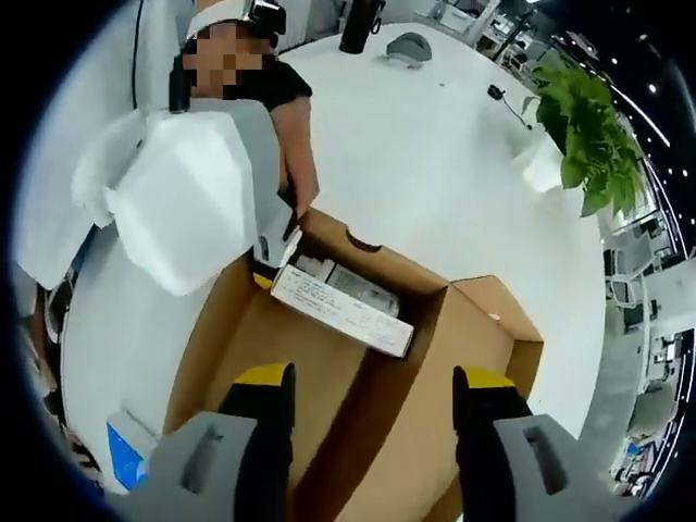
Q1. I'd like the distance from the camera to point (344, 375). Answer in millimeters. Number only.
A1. 217

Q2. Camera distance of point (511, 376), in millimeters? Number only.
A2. 202

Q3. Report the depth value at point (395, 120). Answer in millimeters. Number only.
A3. 342

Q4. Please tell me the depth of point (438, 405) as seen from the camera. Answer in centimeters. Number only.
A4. 15.2

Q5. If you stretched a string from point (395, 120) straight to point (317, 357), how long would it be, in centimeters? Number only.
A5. 38.6

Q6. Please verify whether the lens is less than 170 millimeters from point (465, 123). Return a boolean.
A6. False

